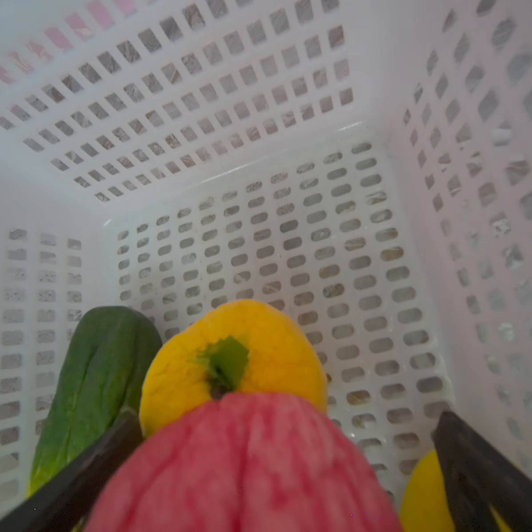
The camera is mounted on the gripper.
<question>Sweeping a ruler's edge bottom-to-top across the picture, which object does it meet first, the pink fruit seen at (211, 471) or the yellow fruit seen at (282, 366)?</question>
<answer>the pink fruit</answer>
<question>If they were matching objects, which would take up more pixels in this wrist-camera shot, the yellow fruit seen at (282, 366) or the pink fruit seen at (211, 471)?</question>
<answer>the pink fruit</answer>
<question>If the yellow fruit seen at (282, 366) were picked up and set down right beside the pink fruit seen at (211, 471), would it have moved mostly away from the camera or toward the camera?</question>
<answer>toward the camera</answer>
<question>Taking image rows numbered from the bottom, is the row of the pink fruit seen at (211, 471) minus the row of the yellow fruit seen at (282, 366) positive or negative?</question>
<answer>negative</answer>
